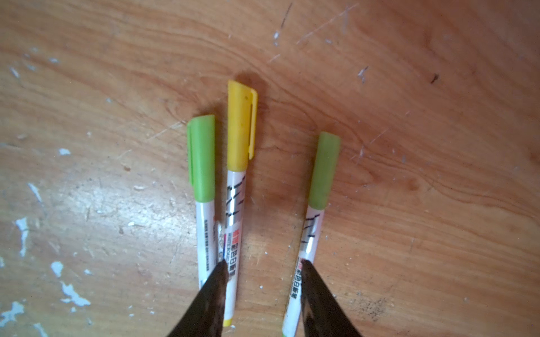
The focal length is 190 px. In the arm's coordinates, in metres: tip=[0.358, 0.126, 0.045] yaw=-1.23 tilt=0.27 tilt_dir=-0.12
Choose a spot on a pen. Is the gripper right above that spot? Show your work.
Pen: at (329, 141)
Where the gripper would land: (256, 237)
Offset right in the image: about 0.039 m
Offset up in the image: about 0.058 m
Image right, in the arm's axes = (cos(yaw), sin(yaw)) = (cos(-1.23), sin(-1.23)) = (0.334, -0.942)
Image up, in the arm's axes = (-sin(yaw), cos(yaw)) = (0.942, 0.334)
Move = offset right * image right + offset up * image up = 0.039 * (0.334, -0.942) + 0.058 * (0.942, 0.334) = (0.068, -0.017) m
New position = tip + move = (0.358, 0.126) + (0.068, -0.017) = (0.426, 0.109) m
Distance to move = sqrt(0.068^2 + (-0.017)^2) = 0.070 m
Lined up (within 0.02 m)? 0.070 >= 0.02, so no
